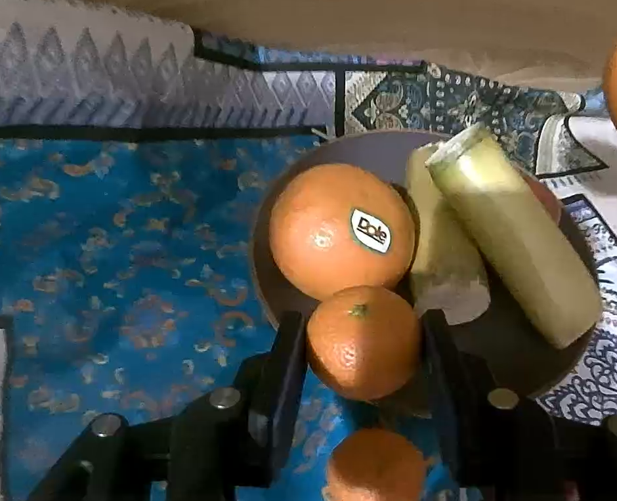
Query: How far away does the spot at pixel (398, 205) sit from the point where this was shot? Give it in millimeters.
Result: 172 mm.
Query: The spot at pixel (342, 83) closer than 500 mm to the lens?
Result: Yes.
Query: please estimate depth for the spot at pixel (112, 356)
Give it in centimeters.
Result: 17.3 cm.
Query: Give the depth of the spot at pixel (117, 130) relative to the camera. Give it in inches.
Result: 6.6 in.
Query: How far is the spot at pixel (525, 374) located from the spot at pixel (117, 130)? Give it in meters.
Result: 0.217 m.
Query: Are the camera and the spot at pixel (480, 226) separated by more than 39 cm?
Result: No.
